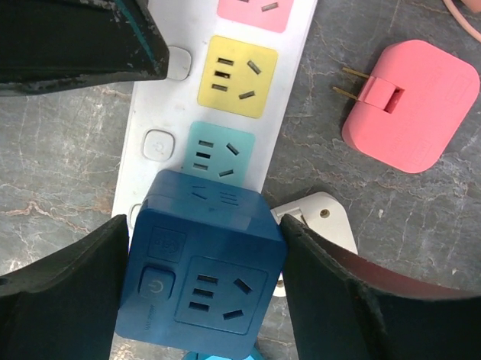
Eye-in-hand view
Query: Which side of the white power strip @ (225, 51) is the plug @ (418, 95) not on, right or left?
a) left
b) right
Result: a) left
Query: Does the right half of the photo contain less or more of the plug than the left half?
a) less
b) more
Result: b) more
